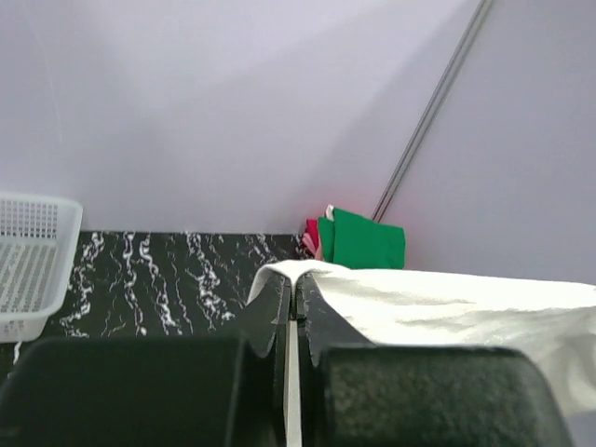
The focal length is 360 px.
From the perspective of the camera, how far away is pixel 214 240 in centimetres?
103.6

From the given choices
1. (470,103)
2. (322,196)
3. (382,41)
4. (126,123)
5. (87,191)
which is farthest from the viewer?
(322,196)

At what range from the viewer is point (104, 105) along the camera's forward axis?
74.1 cm

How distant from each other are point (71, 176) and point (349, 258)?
2.249 ft

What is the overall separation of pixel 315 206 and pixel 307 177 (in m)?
0.12

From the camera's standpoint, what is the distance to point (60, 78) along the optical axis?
68.2 cm

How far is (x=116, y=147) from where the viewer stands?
2.632 feet

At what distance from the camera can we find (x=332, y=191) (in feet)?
3.84

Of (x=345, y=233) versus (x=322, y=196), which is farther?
(x=322, y=196)

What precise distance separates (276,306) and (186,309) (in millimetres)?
751

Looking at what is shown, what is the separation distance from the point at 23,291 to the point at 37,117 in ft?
1.11

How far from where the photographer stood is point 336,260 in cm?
93.4

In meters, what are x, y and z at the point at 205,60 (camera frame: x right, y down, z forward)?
(-0.201, -0.357, 0.770)

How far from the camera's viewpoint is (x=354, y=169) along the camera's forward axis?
114.7 cm

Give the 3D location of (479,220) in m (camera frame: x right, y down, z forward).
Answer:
(0.489, -0.018, 0.982)

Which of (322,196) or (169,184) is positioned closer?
(169,184)

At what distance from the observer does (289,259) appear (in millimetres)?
1083

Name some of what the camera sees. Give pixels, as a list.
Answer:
- cloth (447, 298)
